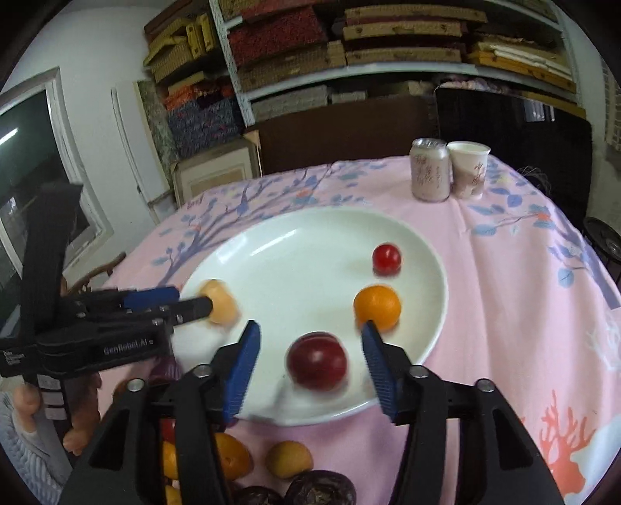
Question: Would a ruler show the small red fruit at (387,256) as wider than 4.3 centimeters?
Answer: nope

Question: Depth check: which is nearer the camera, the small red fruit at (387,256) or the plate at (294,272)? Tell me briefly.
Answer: The small red fruit is closer to the camera.

